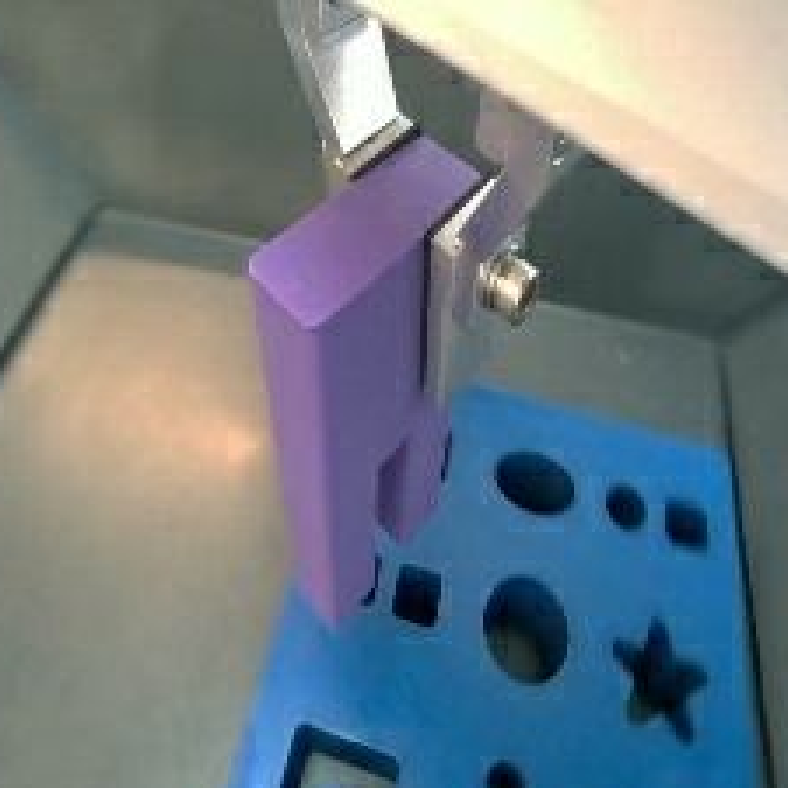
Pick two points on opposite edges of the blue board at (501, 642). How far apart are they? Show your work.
Actual size ≈ 23.6 cm
Edges: (274, 642), (744, 642)
Size in pixels = 744 − 274 = 470 px
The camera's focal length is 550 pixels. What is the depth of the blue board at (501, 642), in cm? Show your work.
Depth = focal length × actual size / size in pixels = 550 × 23.6 / 470 = 27.6 cm
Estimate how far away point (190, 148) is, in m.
0.43
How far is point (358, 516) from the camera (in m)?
0.15
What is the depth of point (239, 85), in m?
0.40
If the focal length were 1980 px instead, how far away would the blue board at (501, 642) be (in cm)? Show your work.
Depth = focal length × actual size / size in pixels = 1980 × 23.6 / 470 = 99.4 cm
